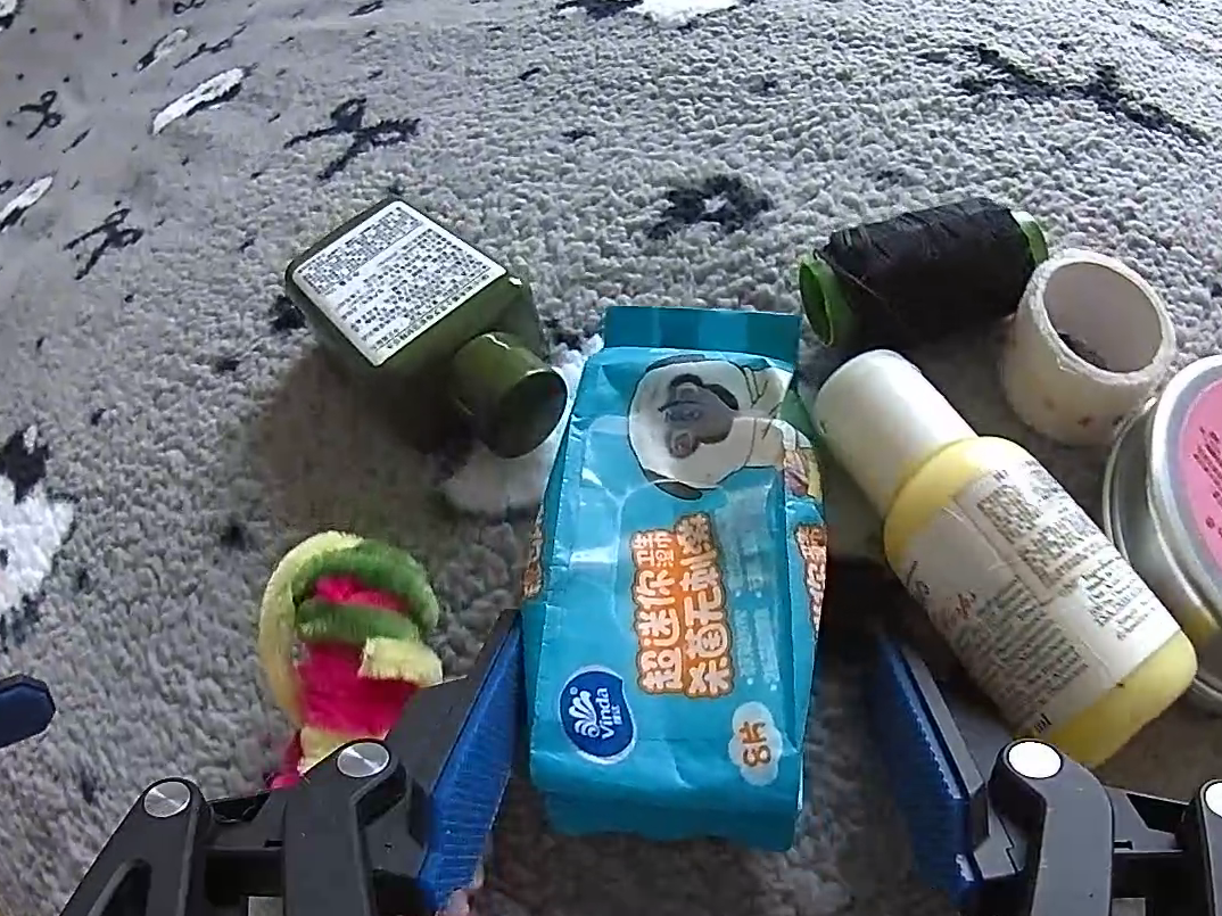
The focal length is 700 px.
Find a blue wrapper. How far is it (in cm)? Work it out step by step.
Location: (677, 560)
Edges: (529, 562), (822, 585)
Span in the image = sqrt((822 - 529)^2 + (585 - 562)^2) = 294 px
True span ≈ 4.7 cm
Distance from the camera = focal length * true span / span in the image = 700 * 4.7 / 294 = 11.2 cm
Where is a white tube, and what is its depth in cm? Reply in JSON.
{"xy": [1063, 360], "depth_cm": 11.3}
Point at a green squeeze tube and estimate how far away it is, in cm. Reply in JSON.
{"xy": [418, 313], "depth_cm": 13.5}
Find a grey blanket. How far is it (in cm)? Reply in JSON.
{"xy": [658, 51], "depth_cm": 23.6}
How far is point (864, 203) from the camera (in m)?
0.17
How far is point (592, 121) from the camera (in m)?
0.21
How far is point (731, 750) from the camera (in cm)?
9.2
